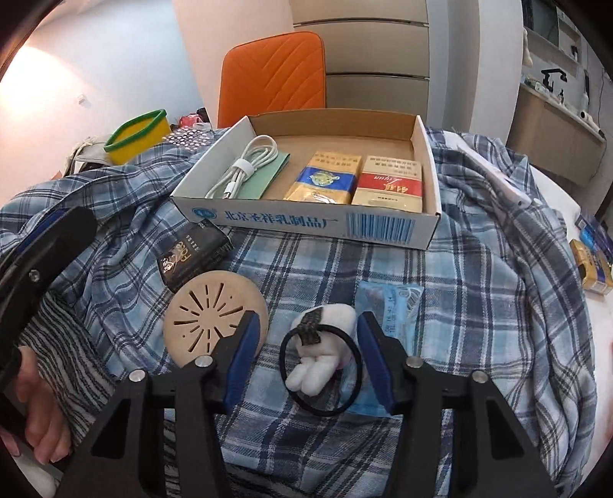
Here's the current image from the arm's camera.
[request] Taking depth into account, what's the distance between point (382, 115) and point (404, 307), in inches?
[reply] 9.7 inches.
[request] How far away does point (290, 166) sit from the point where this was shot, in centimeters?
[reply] 25.9 centimeters.
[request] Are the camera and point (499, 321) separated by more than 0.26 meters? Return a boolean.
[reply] False
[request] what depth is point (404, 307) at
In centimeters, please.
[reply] 11.3 centimeters.
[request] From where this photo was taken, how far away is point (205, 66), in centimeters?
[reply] 113.1 centimeters.
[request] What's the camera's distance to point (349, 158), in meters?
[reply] 0.219 meters.
